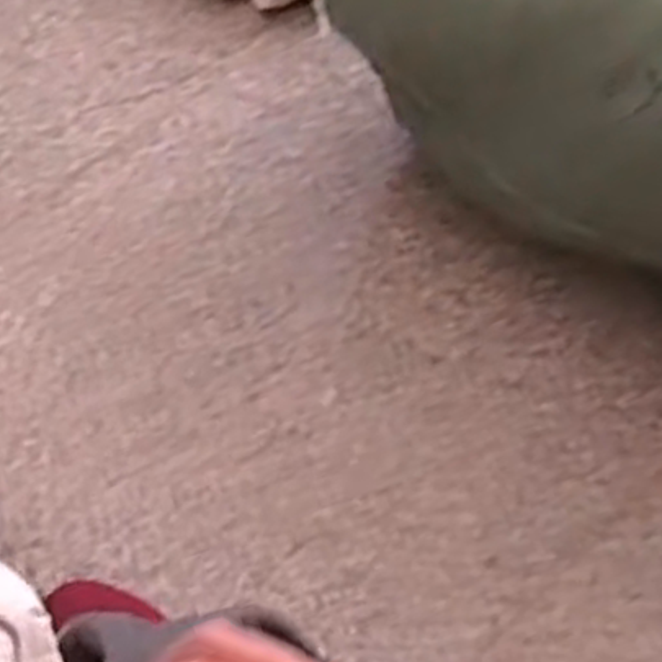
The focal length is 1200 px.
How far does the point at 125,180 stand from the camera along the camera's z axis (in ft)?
3.94

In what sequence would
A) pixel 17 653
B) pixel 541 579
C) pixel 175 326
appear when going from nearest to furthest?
pixel 17 653 → pixel 541 579 → pixel 175 326

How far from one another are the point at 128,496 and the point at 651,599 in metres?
0.43

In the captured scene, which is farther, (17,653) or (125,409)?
(125,409)

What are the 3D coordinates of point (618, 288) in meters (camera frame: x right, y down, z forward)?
(0.261, -0.038, 1.147)

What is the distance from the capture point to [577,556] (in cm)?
98.5

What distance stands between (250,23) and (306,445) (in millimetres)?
534

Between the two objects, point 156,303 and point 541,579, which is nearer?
point 541,579

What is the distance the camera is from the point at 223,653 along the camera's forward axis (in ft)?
1.26

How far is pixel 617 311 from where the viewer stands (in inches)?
45.29

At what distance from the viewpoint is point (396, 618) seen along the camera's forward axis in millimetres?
939

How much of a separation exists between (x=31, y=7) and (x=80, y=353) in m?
0.49

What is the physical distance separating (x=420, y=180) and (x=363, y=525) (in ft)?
1.25

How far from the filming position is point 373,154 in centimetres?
123.8

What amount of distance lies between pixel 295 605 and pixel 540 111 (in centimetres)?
45.1

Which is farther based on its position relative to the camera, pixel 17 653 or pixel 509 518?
pixel 509 518

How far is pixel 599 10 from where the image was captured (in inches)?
37.37

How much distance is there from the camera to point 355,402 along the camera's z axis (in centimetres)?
106.0

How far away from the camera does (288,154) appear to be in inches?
48.43

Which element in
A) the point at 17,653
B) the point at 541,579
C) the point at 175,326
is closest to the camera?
the point at 17,653

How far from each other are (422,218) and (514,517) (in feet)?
1.07

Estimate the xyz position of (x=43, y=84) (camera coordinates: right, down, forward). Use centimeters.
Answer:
(-30.6, -26.2, 125.8)

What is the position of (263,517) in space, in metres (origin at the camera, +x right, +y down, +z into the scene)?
(-0.056, 0.156, 0.993)
